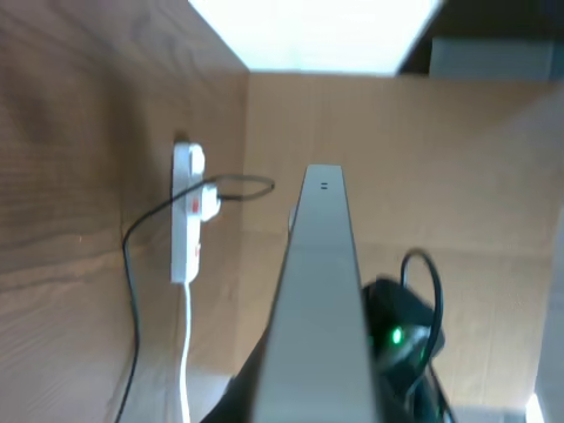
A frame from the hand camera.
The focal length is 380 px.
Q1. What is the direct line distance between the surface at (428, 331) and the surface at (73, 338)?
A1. 31.9 cm.

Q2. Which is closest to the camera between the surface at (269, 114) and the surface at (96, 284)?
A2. The surface at (96, 284).

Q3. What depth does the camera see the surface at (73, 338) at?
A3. 36.7 cm.

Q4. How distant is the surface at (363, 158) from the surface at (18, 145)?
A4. 76.7 cm.

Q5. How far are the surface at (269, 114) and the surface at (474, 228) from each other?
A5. 58.1 cm.

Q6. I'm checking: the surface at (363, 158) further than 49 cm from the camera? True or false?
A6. True.

